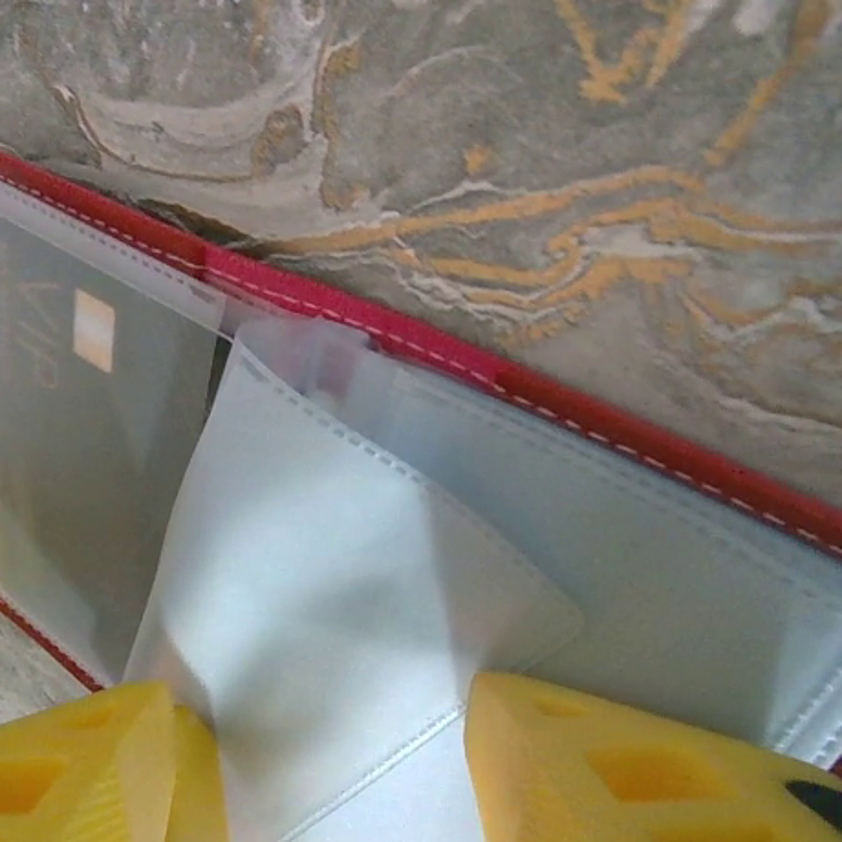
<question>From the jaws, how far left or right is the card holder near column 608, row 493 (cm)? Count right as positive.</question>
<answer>3.1</answer>
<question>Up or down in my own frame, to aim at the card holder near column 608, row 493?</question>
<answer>up</answer>
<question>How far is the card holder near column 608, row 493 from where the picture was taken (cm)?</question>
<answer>7.8</answer>
